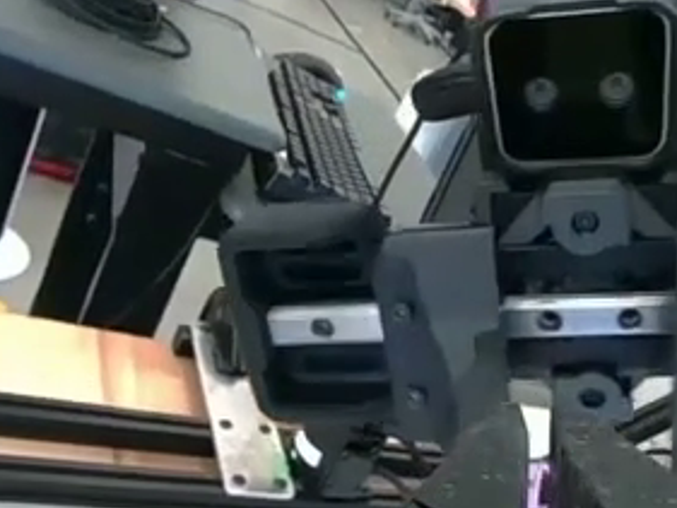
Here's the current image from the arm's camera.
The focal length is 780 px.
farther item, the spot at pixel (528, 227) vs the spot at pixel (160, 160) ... The spot at pixel (160, 160).
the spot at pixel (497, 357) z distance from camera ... 173 millimetres.
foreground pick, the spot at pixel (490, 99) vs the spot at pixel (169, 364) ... The spot at pixel (490, 99).
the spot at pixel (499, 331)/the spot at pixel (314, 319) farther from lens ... The spot at pixel (314, 319).
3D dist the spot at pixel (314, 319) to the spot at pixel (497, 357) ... 53 millimetres.
